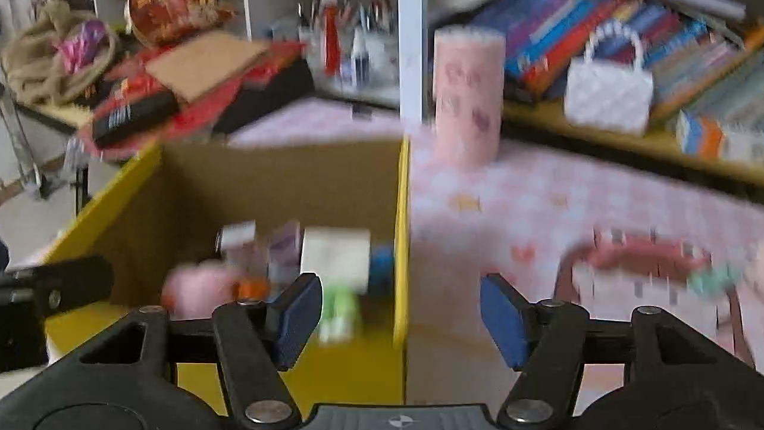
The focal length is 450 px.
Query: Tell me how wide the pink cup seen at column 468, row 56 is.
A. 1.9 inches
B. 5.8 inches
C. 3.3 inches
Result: C
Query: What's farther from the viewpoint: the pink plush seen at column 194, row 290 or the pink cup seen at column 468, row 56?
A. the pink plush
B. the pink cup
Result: B
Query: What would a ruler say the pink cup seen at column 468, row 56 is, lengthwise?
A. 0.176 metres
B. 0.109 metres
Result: A
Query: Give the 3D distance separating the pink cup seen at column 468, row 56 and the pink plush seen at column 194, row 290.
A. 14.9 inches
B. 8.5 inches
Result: A
